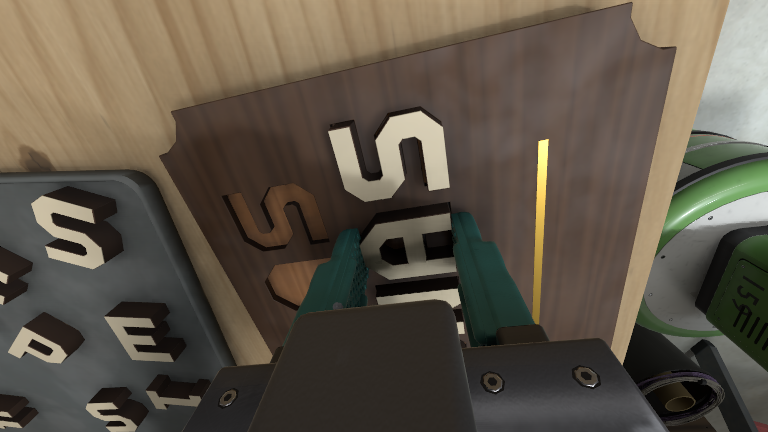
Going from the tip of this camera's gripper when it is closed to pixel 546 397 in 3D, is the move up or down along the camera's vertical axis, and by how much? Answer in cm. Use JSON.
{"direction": "down", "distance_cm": 2.0}

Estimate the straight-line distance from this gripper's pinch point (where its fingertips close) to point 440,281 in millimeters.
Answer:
32

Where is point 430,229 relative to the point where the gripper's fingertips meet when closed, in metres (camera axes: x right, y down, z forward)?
(0.010, -0.008, -0.015)

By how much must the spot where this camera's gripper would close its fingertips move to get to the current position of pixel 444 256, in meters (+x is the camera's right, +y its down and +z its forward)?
(0.019, 0.007, -0.006)

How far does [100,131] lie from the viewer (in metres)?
0.162

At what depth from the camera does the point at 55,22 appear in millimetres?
138

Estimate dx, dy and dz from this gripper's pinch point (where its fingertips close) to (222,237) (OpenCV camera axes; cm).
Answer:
(-10.5, -0.2, 0.9)

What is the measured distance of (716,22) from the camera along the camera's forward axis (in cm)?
12.1

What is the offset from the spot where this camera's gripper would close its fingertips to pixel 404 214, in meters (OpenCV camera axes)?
(-0.002, -0.015, -0.012)

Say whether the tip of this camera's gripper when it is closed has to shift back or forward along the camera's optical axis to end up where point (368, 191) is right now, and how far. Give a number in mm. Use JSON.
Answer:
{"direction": "back", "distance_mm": 22}

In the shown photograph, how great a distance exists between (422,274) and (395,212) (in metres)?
0.037

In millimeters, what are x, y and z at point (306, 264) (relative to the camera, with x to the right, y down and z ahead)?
(-47, 30, 177)

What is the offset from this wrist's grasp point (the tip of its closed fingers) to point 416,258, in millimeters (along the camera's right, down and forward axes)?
(4, 8, -6)

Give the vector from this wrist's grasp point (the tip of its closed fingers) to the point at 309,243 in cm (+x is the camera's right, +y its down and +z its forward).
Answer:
(-5.5, 0.1, 0.7)

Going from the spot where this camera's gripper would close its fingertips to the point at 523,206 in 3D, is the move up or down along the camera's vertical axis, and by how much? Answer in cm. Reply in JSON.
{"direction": "up", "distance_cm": 1.9}

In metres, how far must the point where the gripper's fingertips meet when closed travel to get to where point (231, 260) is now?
0.106

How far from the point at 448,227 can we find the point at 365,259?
4.6 cm

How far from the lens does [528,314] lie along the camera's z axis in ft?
0.275

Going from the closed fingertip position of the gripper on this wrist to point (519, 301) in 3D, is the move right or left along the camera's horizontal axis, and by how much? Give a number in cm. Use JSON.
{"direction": "right", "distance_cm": 2.9}

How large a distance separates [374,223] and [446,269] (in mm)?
46
